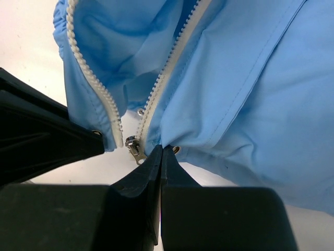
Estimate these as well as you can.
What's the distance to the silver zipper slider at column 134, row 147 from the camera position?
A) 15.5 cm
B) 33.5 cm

A

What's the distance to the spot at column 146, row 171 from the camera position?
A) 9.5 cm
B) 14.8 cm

A

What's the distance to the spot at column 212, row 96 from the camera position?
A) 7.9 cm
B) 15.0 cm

B

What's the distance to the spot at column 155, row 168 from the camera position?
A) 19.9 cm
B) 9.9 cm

B

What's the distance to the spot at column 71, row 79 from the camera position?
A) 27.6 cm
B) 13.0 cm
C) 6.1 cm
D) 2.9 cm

B

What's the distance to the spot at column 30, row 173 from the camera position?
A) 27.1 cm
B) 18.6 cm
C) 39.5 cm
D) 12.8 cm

D

